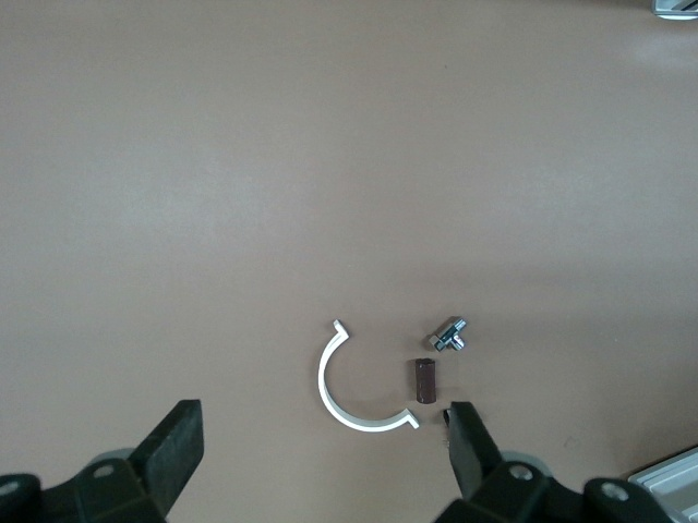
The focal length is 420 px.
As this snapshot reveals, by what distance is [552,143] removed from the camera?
624mm

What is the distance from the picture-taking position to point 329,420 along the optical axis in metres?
0.644

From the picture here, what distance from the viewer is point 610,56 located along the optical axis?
0.617 m

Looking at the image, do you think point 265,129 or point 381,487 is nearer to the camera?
point 265,129

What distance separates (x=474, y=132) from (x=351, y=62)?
0.674ft

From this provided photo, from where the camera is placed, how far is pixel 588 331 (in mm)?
648

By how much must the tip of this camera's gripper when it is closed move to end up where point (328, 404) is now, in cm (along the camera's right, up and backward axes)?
(-2.5, -14.3, -46.1)

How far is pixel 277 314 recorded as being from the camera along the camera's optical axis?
0.629 m

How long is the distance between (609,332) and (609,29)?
0.452m

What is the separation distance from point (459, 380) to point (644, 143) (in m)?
0.453

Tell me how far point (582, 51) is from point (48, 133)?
78.3 cm

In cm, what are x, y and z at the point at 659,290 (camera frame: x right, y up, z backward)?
(47.4, -3.8, -64.7)

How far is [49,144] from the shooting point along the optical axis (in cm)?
59.9

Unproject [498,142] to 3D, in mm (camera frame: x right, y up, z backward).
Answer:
(216, 183, -621)

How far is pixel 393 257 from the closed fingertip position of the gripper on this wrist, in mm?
476

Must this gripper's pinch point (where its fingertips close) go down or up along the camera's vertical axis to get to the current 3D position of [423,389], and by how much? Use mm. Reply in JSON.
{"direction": "down", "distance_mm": 120}

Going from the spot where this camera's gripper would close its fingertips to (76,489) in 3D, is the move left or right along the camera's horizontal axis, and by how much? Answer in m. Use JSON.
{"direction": "left", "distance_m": 0.055}

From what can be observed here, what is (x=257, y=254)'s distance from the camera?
62.1cm

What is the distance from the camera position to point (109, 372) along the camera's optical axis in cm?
62.7

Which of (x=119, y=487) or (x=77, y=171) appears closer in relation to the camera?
(x=119, y=487)

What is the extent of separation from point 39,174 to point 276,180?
1.112 ft

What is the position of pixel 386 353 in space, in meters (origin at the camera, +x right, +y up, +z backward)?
(0.052, -0.132, -0.639)

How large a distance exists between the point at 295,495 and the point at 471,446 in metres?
0.624

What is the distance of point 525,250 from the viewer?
635mm

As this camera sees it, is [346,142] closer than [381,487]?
Yes
